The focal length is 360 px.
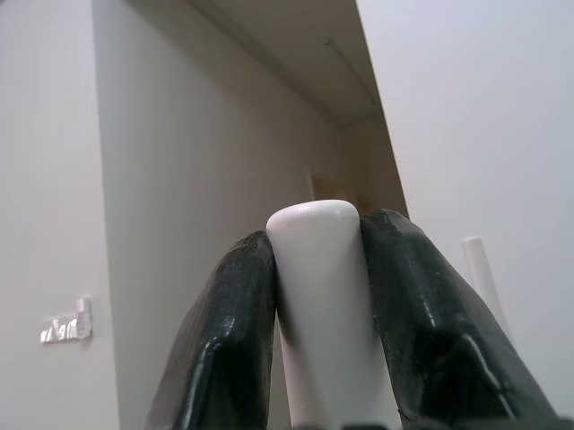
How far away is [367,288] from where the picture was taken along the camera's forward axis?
3.46 inches

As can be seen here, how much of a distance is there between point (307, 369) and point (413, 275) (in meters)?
0.041

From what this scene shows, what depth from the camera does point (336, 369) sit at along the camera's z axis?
3.39 inches

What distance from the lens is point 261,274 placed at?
7.6 cm

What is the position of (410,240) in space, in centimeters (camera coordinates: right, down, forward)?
(2.5, 0.6, 7.4)

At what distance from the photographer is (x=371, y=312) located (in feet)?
0.289

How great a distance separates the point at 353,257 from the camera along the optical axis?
0.088 meters

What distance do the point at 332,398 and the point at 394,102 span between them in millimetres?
826

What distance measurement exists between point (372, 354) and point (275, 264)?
32 mm

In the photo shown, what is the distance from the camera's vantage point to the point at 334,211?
0.290 feet

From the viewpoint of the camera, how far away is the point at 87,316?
106.4cm

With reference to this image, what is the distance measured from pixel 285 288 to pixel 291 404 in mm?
32

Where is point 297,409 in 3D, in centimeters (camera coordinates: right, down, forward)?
(0.2, 5.2, 9.3)

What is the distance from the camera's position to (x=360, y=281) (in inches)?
3.44

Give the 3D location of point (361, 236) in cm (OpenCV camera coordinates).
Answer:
(1.8, 0.7, 9.1)

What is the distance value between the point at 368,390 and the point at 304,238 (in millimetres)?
38

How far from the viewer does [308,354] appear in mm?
89
